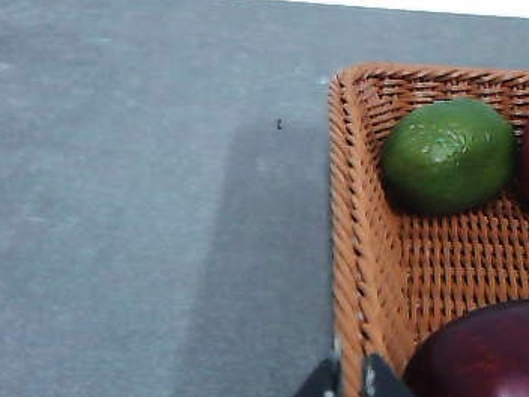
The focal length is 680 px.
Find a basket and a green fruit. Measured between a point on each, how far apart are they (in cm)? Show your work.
Basket: at (408, 272), depth ≈ 32.0 cm
Green fruit: at (448, 157), depth ≈ 33.3 cm
Offset across the image ≈ 5.9 cm
Depth offset = 33.3 − 32.0 = 1.3 cm
Total distance = √(offset across the image² + depth offset²) = √(5.9² + 1.3²) = 6.0 cm
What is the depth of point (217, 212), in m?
0.37
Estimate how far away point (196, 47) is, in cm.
57.9
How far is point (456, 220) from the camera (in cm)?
36.4
